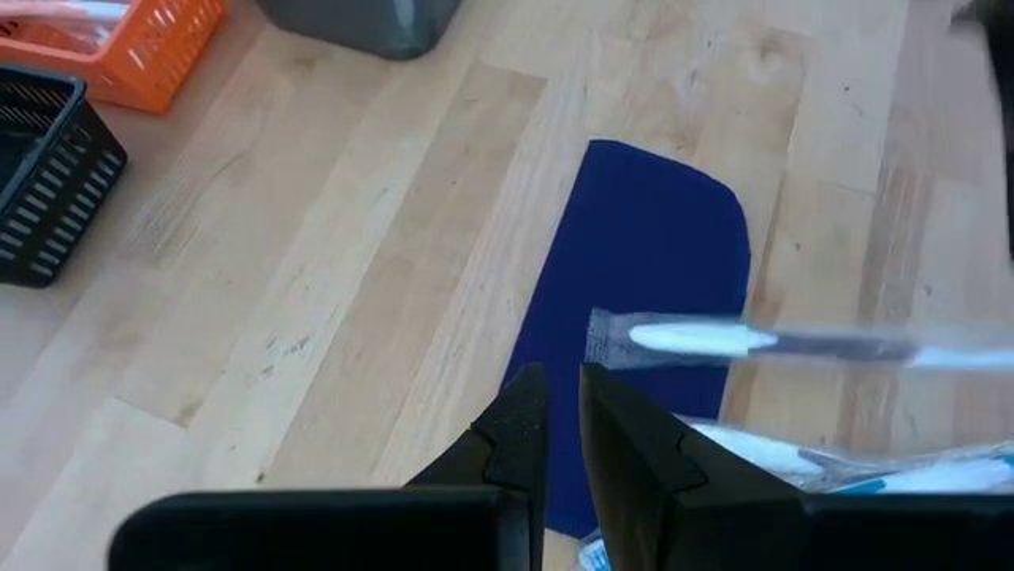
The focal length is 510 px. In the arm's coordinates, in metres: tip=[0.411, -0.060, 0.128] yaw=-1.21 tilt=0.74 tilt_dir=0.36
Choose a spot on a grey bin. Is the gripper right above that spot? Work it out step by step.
Grey bin: at (392, 29)
Going straight down, the gripper lands at: (536, 444)
Offset right in the picture ≈ -0.078 m
Offset up in the picture ≈ 0.225 m
Picture right, in the arm's axes = (cos(yaw), sin(yaw)) = (cos(-1.21), sin(-1.21)) = (0.353, -0.936)
Picture up, in the arm's axes = (-sin(yaw), cos(yaw)) = (0.936, 0.353)
Move = offset right × picture right + offset up × picture up = -0.078 × (0.353, -0.936) + 0.225 × (0.936, 0.353) = (0.183, 0.152) m
Goal = tip + move = (0.411, -0.060) + (0.183, 0.152) = (0.594, 0.092) m
Length of the move = √(0.183² + 0.152²) = 0.238 m
Lined up (within 0.02 m)? 0.238 ≥ 0.02, so no
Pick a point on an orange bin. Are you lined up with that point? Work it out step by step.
Orange bin: at (135, 72)
Going straight down, the gripper lands at: (536, 444)
Offset right in the picture ≈ -0.213 m
Offset up in the picture ≈ 0.190 m
Picture right, in the arm's axes = (cos(yaw), sin(yaw)) = (cos(-1.21), sin(-1.21)) = (0.353, -0.936)
Picture up, in the arm's axes = (-sin(yaw), cos(yaw)) = (0.936, 0.353)
Move = offset right × picture right + offset up × picture up = -0.213 × (0.353, -0.936) + 0.190 × (0.936, 0.353) = (0.103, 0.266) m
Goal = tip + move = (0.411, -0.060) + (0.103, 0.266) = (0.514, 0.206) m
Length of the move = √(0.103² + 0.266²) = 0.285 m
Lined up (within 0.02 m)? 0.285 ≥ 0.02, so no
